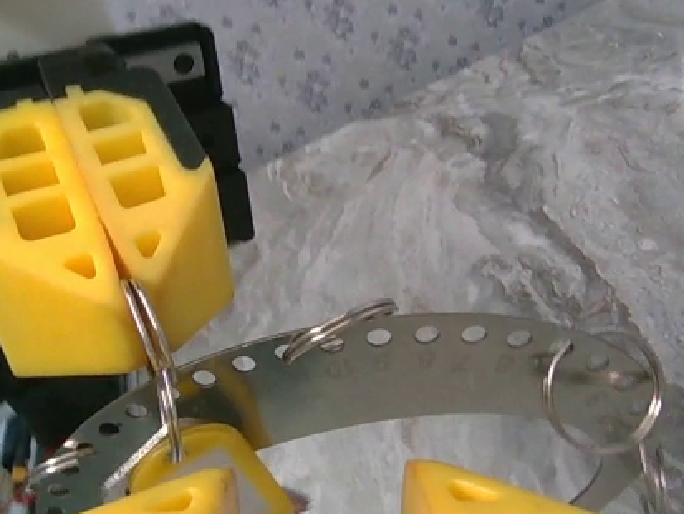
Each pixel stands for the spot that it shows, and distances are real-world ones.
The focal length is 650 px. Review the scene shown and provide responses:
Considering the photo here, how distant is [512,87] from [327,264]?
11.01 inches

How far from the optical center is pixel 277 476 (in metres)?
0.386

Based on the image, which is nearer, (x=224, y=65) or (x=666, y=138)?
(x=666, y=138)

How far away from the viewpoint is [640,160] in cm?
49.5

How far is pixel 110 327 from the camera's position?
11.1 cm

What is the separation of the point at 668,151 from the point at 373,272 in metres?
0.239

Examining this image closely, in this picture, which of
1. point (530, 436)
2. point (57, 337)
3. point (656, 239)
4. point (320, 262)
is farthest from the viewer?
point (320, 262)

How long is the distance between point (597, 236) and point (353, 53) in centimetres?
39.1

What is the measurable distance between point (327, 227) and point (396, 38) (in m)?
0.290

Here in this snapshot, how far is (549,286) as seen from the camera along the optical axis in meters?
0.430

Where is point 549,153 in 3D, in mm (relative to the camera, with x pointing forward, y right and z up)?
(544, 172, 86)

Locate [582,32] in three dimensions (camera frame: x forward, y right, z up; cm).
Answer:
(68.9, 25.3, 23.7)

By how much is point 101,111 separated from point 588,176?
43.5 cm

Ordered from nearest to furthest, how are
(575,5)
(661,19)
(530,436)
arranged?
1. (530,436)
2. (661,19)
3. (575,5)

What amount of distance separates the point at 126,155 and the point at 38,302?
39 millimetres

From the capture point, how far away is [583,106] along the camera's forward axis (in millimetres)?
578

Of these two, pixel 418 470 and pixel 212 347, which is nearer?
pixel 418 470

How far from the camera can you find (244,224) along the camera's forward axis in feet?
0.657

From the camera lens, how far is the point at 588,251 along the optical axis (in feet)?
1.447

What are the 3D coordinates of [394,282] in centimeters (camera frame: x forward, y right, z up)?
(48.5, 3.9, -1.9)

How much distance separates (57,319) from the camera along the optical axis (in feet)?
0.373

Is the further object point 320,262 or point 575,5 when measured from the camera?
point 575,5

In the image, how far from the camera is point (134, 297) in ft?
0.361
